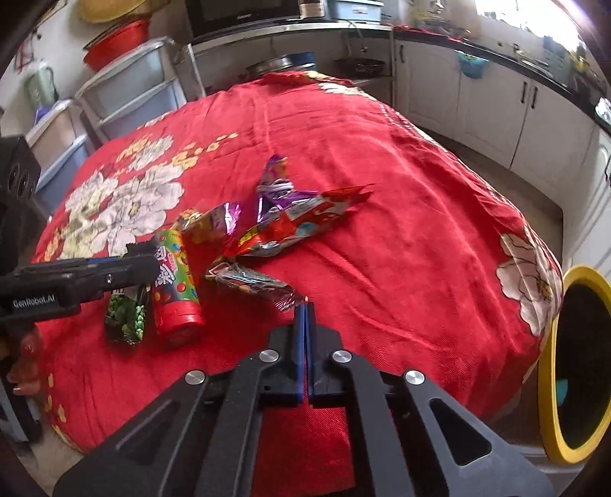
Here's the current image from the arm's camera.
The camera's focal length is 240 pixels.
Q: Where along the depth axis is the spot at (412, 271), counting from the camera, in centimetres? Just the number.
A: 13.6
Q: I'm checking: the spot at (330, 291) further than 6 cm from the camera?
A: yes
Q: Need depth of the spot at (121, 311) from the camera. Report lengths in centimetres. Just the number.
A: 13.0
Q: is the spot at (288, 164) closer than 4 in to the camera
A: no
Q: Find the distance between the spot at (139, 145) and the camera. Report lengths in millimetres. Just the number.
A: 395
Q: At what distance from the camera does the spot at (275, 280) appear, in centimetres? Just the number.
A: 13.6
